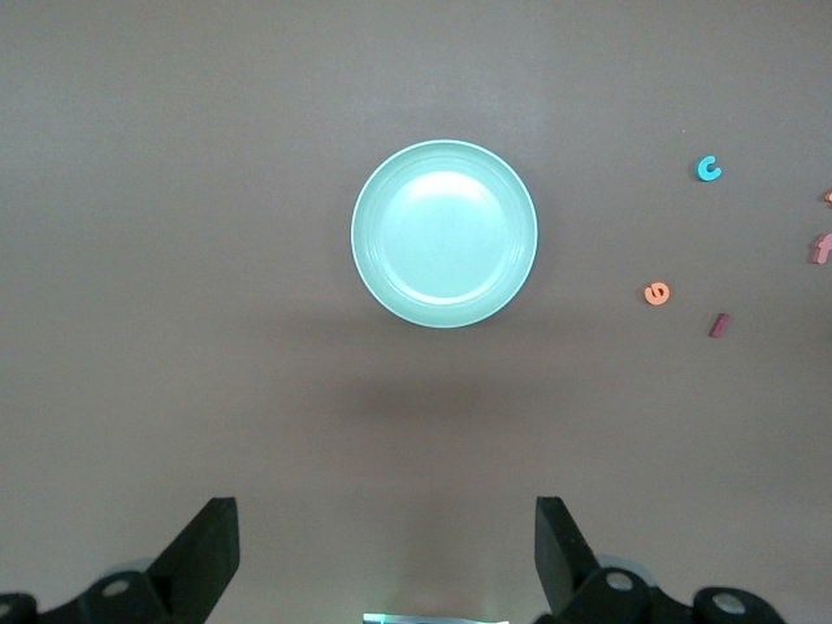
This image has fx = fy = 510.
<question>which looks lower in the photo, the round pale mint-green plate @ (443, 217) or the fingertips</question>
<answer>In the photo, the fingertips appear lower than the round pale mint-green plate @ (443, 217).</answer>
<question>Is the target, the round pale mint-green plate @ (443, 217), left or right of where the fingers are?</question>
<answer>To center on the round pale mint-green plate, the arm must translate right.</answer>
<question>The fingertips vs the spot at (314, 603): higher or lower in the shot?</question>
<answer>In the shot, the fingertips appear higher than the spot at (314, 603).</answer>
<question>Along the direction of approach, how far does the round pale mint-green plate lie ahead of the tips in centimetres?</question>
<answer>Measured along the approach axis, the fingertips are short of the round pale mint-green plate by 40 cm.</answer>
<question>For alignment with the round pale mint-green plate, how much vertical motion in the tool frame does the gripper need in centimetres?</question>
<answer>In end-effector coordinates, the vertical delta from the gripper's pointing axis to the round pale mint-green plate is 14 cm up.</answer>
